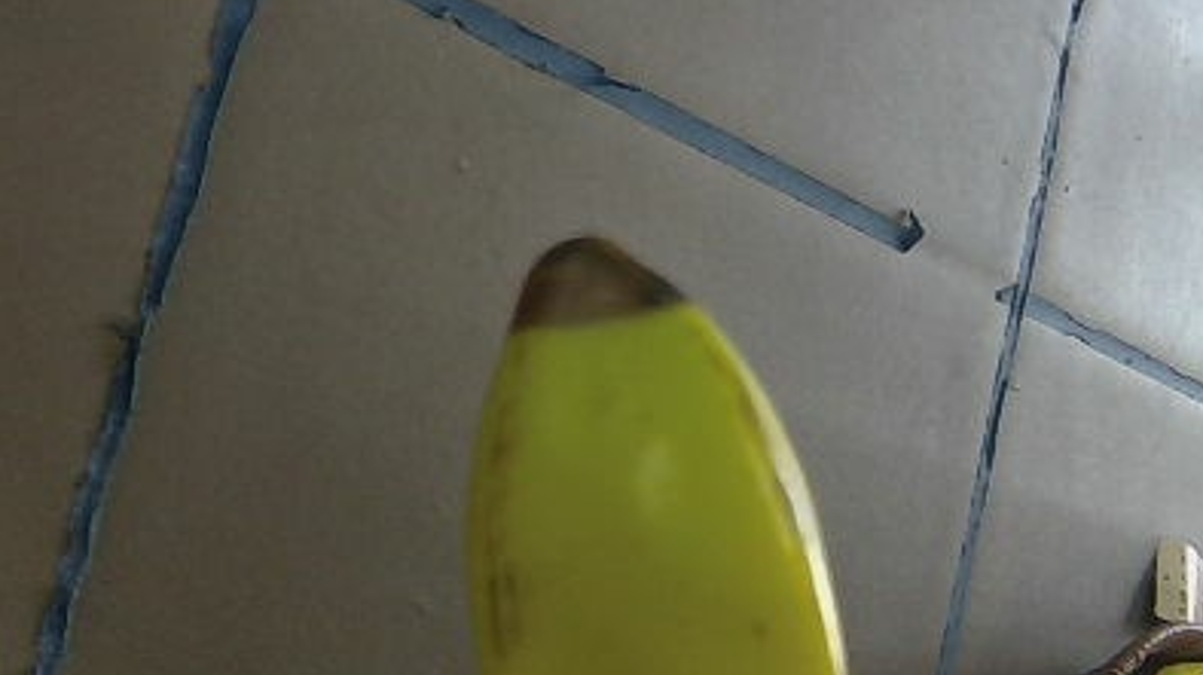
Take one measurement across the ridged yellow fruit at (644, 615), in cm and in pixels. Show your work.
Physical span ≈ 3.6 cm
Endpoints: (477, 639), (827, 589)
Span in the image = √((827 − 477)² + (639 − 589)²) = 354 px
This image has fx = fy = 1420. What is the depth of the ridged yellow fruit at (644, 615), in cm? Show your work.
Depth = focal length × physical span ÷ span in the image = 1420 × 3.6 ÷ 354 = 14.4 cm
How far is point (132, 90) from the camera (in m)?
0.334
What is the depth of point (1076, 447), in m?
0.667
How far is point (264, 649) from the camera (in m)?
0.370
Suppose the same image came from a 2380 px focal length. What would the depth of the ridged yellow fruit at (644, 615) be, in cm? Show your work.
Depth = focal length × physical span ÷ span in the image = 2380 × 3.6 ÷ 354 = 24.2 cm
